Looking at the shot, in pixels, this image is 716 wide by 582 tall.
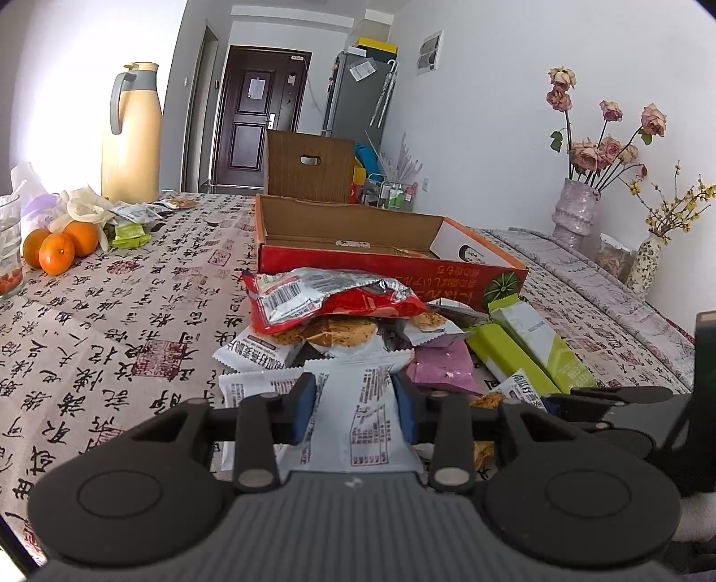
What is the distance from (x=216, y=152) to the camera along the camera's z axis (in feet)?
14.04

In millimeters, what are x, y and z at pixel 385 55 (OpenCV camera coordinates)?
(280, -2345, 2738)

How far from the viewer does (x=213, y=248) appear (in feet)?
1.44

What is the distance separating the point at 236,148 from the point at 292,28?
200.0cm

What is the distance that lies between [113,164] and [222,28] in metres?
4.13

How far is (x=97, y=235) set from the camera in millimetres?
354

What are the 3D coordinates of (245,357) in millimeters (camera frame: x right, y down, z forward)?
(-84, 49, 236)

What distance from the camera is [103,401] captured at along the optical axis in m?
0.17

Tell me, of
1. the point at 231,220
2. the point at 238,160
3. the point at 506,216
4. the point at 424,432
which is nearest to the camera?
the point at 424,432

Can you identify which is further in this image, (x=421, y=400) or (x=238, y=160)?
(x=238, y=160)

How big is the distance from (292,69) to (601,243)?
186.71 inches

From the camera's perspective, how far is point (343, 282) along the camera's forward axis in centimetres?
24.9

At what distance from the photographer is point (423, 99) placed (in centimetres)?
219.9

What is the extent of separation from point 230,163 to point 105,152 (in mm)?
4421

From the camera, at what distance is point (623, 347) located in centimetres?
40.8

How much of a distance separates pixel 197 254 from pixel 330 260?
0.22 m

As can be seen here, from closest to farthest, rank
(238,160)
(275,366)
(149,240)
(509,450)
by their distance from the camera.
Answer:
1. (509,450)
2. (275,366)
3. (149,240)
4. (238,160)

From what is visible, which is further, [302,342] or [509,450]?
[302,342]

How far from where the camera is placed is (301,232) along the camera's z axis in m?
0.52

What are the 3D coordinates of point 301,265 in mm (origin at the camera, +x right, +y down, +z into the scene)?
(-51, -23, 302)

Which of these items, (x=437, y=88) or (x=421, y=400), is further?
(x=437, y=88)

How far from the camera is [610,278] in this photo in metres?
0.69

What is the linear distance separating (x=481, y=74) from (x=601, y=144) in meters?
1.15
